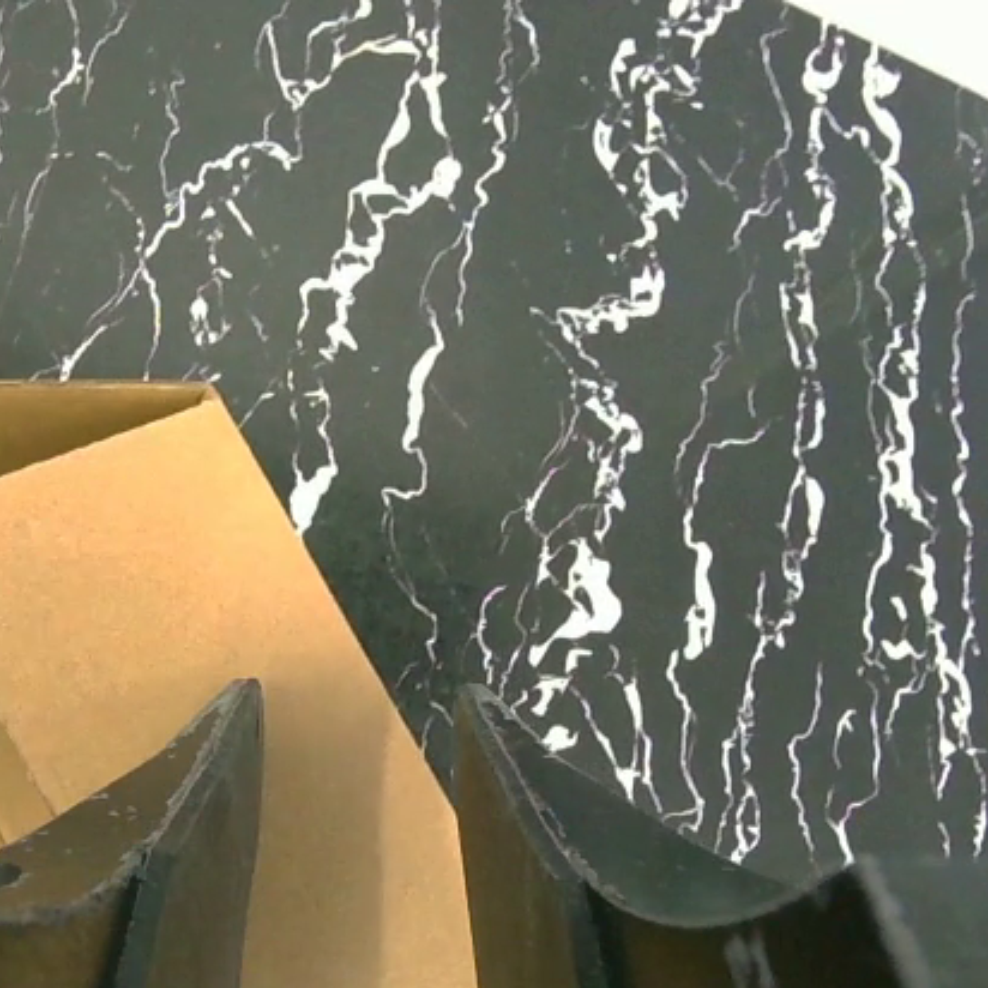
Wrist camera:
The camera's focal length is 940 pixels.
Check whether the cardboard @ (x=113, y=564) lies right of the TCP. No.
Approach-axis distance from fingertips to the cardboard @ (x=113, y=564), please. 1.9 centimetres.
